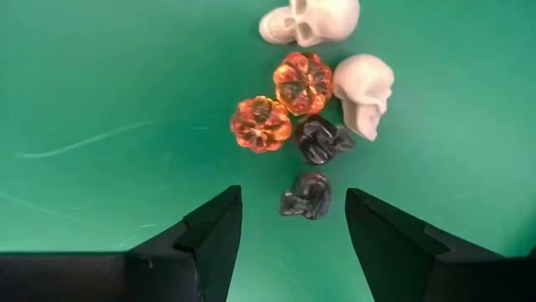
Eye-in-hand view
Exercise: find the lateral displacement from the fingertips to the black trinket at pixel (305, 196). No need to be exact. right by 4 mm
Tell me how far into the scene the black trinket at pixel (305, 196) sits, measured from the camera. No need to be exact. approximately 115 mm
